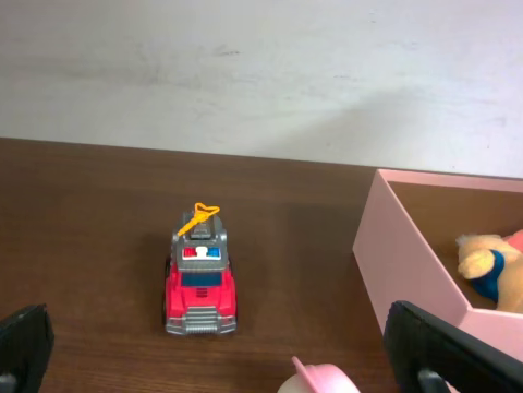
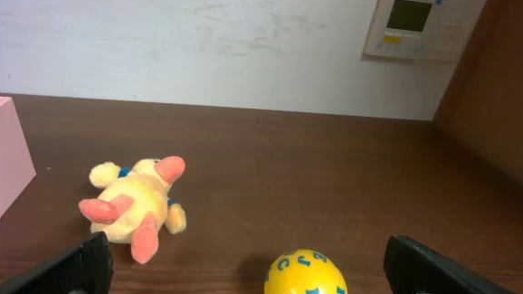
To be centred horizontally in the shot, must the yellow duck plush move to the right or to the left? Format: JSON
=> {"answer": "right"}
